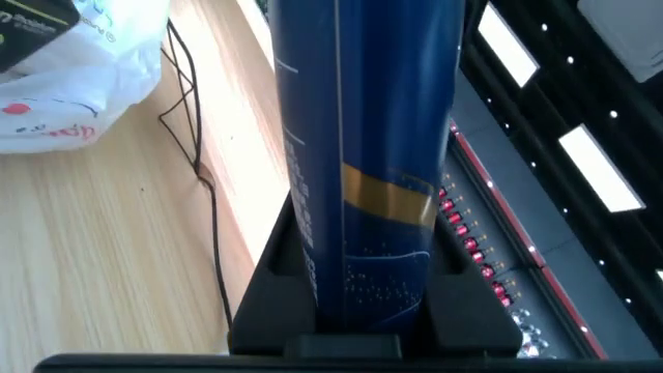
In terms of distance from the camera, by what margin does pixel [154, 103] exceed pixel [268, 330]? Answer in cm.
36.3 centimeters

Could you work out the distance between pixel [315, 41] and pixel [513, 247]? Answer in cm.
206.2 centimeters

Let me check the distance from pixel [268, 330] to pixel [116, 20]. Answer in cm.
26.9 centimeters

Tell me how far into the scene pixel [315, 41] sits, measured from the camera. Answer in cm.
4.7 centimeters

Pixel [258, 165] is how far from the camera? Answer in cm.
48.8 centimeters

